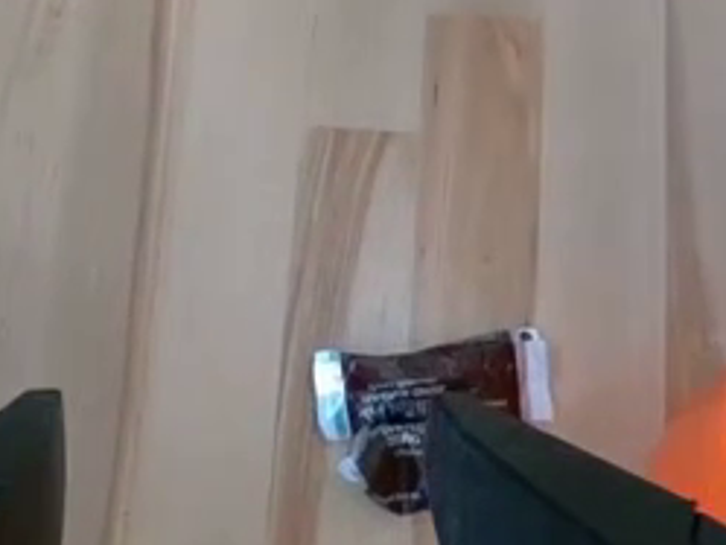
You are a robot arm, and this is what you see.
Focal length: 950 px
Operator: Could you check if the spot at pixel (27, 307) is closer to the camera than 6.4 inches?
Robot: No.
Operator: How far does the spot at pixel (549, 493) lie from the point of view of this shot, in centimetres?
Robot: 8.5 centimetres.
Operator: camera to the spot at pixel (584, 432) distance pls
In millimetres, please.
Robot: 344 millimetres.
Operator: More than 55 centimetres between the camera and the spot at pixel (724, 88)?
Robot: No.
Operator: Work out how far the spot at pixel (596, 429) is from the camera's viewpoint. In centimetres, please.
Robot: 34.5 centimetres.
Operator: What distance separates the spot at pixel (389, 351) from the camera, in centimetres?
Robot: 34.2 centimetres.
